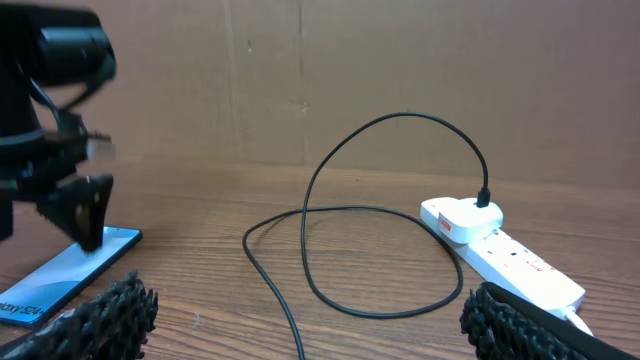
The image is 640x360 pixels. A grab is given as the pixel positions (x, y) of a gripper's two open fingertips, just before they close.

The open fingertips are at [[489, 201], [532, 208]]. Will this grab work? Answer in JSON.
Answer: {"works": false, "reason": "finger_hits_object"}

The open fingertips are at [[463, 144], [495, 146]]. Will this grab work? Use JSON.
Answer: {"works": false, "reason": "misses"}

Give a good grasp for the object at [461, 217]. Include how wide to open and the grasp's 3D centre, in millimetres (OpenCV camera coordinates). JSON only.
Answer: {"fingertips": [[468, 195], [498, 194]], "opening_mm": 37, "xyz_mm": [204, 20, 397]}

